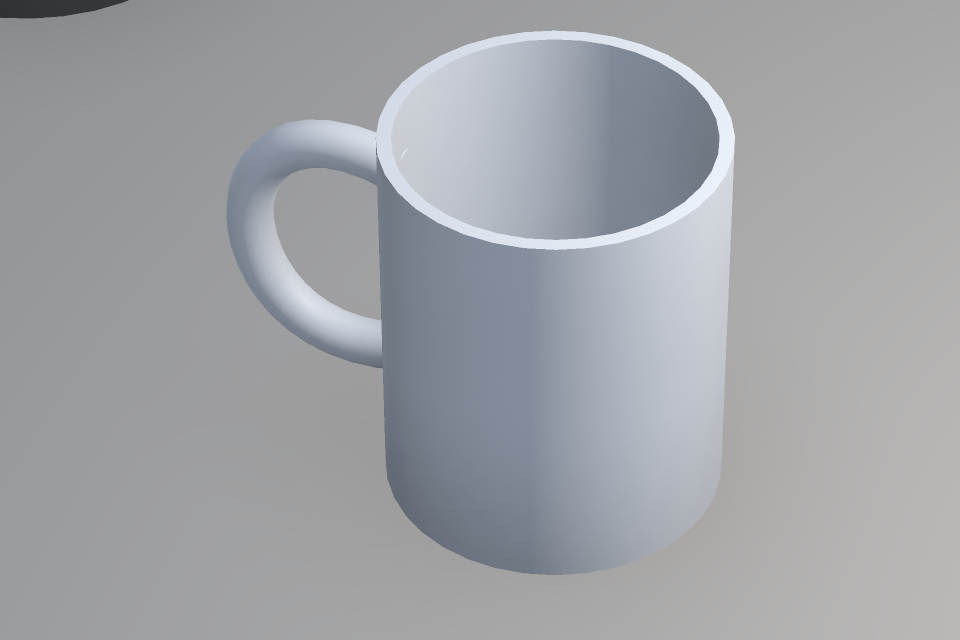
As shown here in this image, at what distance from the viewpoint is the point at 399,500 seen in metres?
0.844

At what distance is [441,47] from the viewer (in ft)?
3.176

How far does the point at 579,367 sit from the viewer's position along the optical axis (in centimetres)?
79.3

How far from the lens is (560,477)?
811 mm

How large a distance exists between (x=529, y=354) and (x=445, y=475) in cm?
4.3

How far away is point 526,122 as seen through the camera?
2.751ft

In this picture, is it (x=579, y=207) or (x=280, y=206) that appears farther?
(x=280, y=206)

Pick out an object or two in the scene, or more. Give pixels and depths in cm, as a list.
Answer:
- mug (528, 339): 78.9 cm

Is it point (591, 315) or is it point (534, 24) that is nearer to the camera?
point (591, 315)

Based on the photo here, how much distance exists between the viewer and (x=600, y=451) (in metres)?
0.808

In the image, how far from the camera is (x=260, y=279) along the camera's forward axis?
2.780ft

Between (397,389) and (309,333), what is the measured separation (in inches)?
1.41

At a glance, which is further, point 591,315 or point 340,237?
point 340,237

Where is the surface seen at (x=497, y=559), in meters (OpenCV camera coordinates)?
(0.004, 0.049, 0.829)

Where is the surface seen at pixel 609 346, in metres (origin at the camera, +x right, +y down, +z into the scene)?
(0.025, 0.005, 0.791)

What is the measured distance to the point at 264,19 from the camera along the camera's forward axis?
977 mm

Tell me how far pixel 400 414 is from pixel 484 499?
25 mm

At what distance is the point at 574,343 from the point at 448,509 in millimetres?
57
